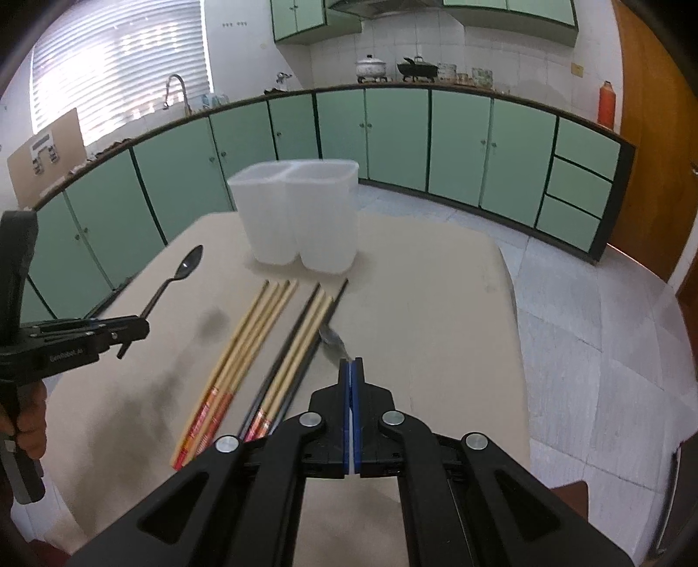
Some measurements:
Query: Report the depth value at the metal spoon at pixel [332, 340].
[A] 6.2 cm
[B] 25.2 cm
[C] 50.9 cm
[D] 12.5 cm
Result: [B] 25.2 cm
Query: Farther one, the spot at [499, 135] or the spot at [140, 360]?
[A] the spot at [140, 360]
[B] the spot at [499, 135]
Result: [B] the spot at [499, 135]
Query: Give me the depth of the holder at pixel [301, 210].
[A] 26.9 cm
[B] 55.9 cm
[C] 12.9 cm
Result: [A] 26.9 cm
Query: So how far away from us is the spot at [219, 211] in this picture?
[A] 90.4 cm
[B] 148.2 cm
Result: [B] 148.2 cm
